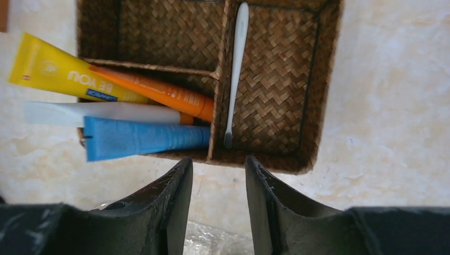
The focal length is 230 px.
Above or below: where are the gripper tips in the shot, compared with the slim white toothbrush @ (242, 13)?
below

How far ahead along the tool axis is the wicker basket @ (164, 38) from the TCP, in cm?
20.8 cm

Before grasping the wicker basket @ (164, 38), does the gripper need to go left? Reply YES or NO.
YES

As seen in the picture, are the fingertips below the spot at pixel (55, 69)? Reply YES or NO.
YES

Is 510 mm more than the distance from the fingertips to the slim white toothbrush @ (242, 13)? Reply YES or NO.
YES

